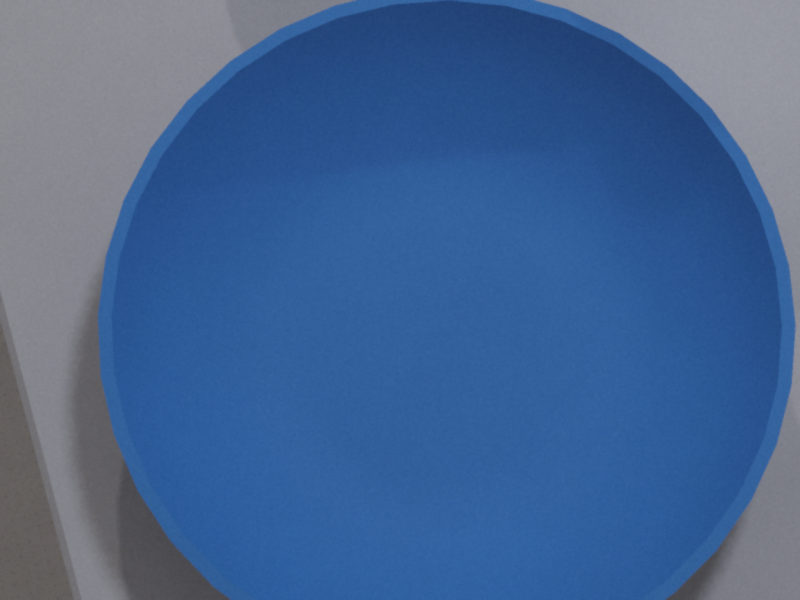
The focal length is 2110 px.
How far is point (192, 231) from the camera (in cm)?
47.7
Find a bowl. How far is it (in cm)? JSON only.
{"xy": [446, 314], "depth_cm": 48.7}
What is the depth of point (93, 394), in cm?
48.8
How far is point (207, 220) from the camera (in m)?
0.48
